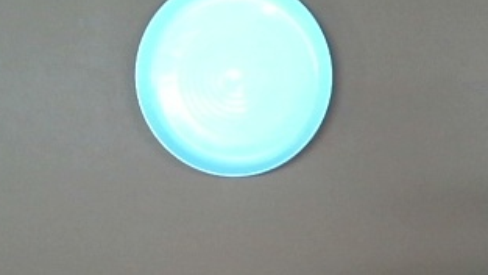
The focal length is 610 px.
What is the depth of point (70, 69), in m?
0.58
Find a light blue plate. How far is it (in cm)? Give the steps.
Position in the image: (233, 64)
Edges: (134, 75), (331, 75)
Size in pixels = 331 - 134 = 197 px
Real size ≈ 18.5 cm
Distance = focal length · real size / size in pixels = 610 · 18.5 / 197 = 57.3 cm
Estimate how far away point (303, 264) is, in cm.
60.7
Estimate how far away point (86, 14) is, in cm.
57.8
